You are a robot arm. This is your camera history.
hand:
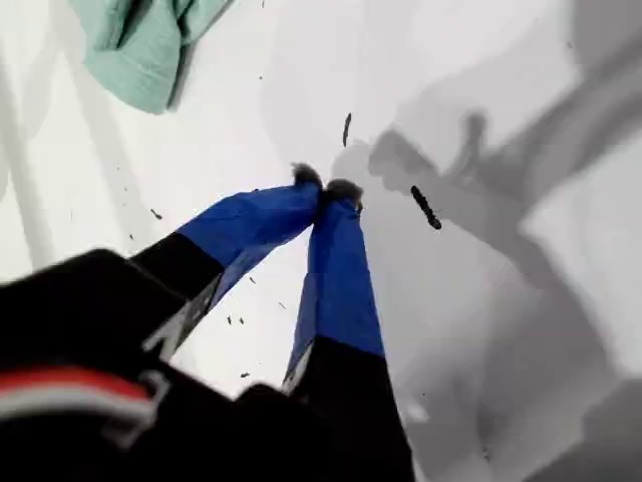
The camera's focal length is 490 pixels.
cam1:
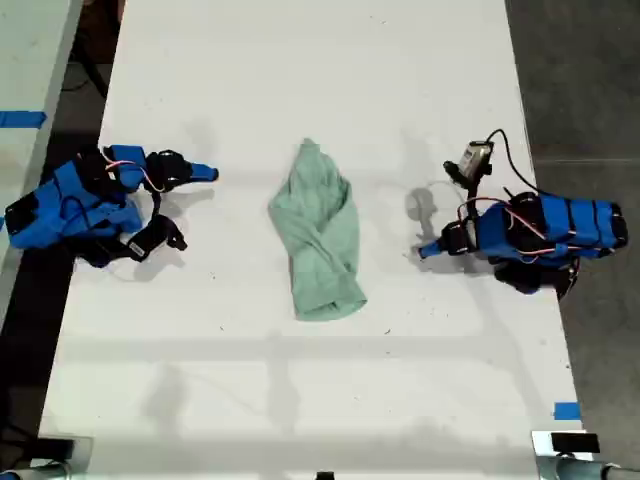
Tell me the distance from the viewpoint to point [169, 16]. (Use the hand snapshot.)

approx. 21.2 cm

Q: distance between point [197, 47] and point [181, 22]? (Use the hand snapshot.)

approx. 1.2 cm

